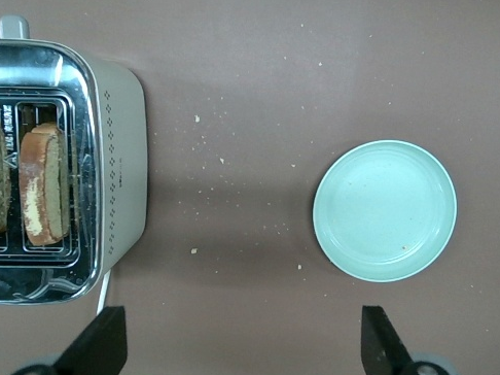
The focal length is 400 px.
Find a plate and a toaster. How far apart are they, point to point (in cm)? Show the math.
Plate: at (385, 204), depth ≈ 55.7 cm
Toaster: at (22, 81), depth ≈ 34.9 cm
Gap in the image plane ≈ 40.1 cm
Depth gap = 55.7 - 34.9 = 20.8 cm
Straight-line distance = √(gap in the image plane² + depth gap²) = √(40.1² + 20.8²) = 45.2 cm
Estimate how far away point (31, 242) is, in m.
0.37
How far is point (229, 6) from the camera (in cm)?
52.1
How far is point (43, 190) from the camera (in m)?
0.32
